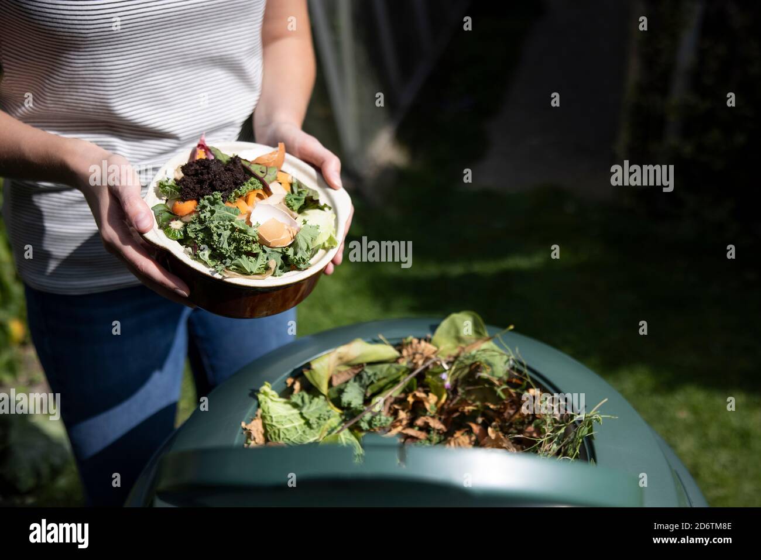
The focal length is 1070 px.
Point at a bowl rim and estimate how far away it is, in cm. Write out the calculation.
Pixel: (289, 167)
Edge pixels: (149, 207), (347, 219)
Span in the image = sqrt((347 - 149)**2 + (219 - 207)**2) = 198 px
Real span ~ 24.2 cm
Distance from the camera = focal length * real span / span in the image = 1070 * 24.2 / 198 = 130.8 cm
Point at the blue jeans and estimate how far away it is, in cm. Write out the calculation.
Pixel: (133, 370)
Edge pixels: (60, 407), (293, 309)
Span in the image = sqrt((293 - 60)**2 + (407 - 309)**2) = 253 px
Real span ~ 33.9 cm
Distance from the camera = focal length * real span / span in the image = 1070 * 33.9 / 253 = 143.4 cm
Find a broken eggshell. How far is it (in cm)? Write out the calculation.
Pixel: (273, 225)
Edge pixels: (252, 208), (292, 241)
Span in the image = sqrt((292 - 252)**2 + (241 - 208)**2) = 52 px
Real span ~ 6.0 cm
Distance from the camera = focal length * real span / span in the image = 1070 * 6.0 / 52 = 123.5 cm
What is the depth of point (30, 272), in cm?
139.5
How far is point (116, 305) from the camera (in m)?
1.392
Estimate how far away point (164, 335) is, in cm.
142.8
